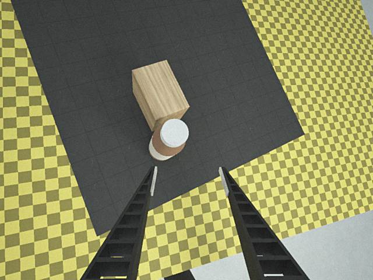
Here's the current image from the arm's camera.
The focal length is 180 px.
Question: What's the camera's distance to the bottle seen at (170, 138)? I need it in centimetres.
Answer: about 19.9 cm

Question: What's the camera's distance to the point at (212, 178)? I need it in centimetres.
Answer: about 33.3 cm

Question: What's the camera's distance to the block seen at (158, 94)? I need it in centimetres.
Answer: about 26.0 cm

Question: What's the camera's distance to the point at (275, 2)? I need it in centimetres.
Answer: about 46.4 cm

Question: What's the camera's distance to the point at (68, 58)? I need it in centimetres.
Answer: about 30.8 cm

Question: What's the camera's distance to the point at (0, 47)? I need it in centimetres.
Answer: about 28.7 cm

